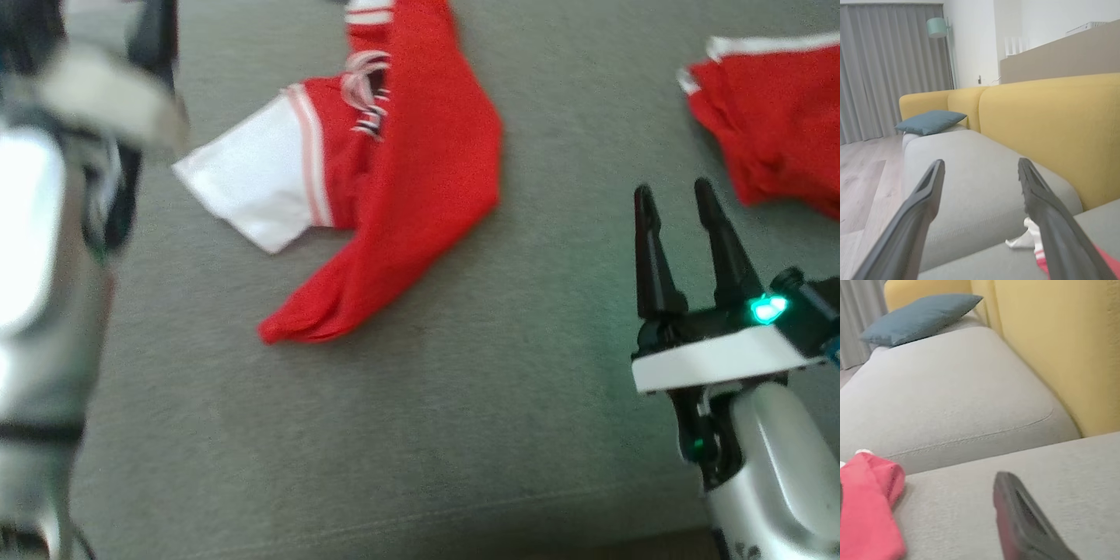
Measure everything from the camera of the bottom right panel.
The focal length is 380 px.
the garment @ (x=859, y=532) to the spot at (x=914, y=318) straight line: 1.515 m
Euclidean the spot at (x=879, y=551)–the spot at (x=946, y=287): 2.669 m
direct distance the spot at (x=1027, y=518)–the spot at (x=992, y=415): 0.543 m
the spot at (x=975, y=505) camera range: 0.330 m
the garment @ (x=859, y=532) observed depth: 0.271 m
range to the spot at (x=879, y=551): 0.260 m
estimated depth of the spot at (x=992, y=415): 0.633 m
